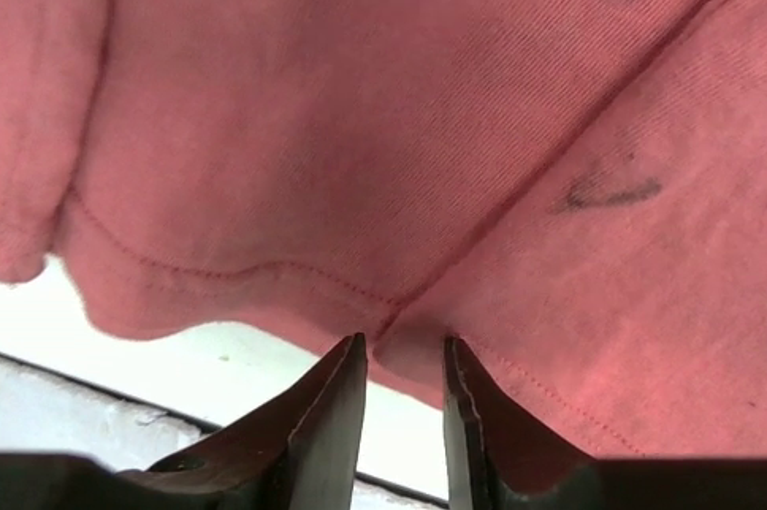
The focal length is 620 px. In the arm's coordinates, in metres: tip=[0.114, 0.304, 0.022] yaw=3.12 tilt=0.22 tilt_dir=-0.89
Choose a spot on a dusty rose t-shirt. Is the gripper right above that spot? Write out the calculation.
Dusty rose t-shirt: at (610, 140)
Where the gripper would land: (406, 340)
Offset right in the image ≈ 0.038 m
Offset up in the image ≈ 0.059 m
Image right, in the arm's axes = (cos(yaw), sin(yaw)) = (cos(3.12), sin(3.12)) = (-1.000, 0.022)
Image up, in the arm's axes = (-sin(yaw), cos(yaw)) = (-0.022, -1.000)
Move = offset right × image right + offset up × image up = 0.038 × (-1.000, 0.022) + 0.059 × (-0.022, -1.000) = (-0.039, -0.058) m
Goal = tip + move = (0.114, 0.304) + (-0.039, -0.058) = (0.075, 0.246) m
Length of the move = √((-0.039)² + (-0.058)²) = 0.070 m
Lined up (within 0.02 m)? 0.070 ≥ 0.02, so no
